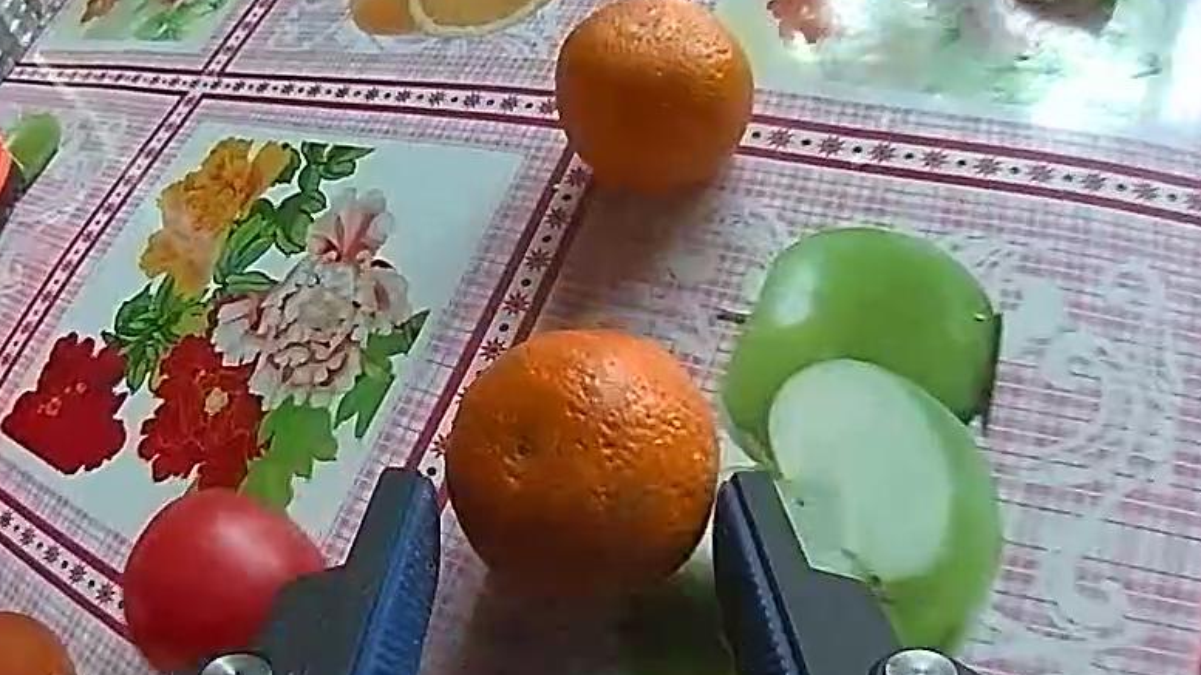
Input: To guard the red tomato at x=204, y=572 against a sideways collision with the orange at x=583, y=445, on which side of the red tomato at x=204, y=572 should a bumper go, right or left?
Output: right
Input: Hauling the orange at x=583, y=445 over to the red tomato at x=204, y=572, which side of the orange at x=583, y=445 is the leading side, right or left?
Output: left
